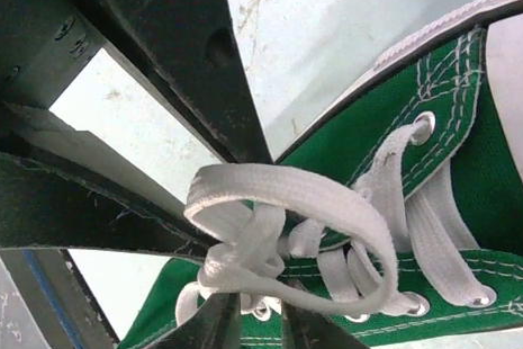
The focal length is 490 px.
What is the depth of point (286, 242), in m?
0.147
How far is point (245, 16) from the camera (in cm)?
20.3
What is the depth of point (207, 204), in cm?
10.6
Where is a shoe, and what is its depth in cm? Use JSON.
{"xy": [499, 194], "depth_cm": 11.7}
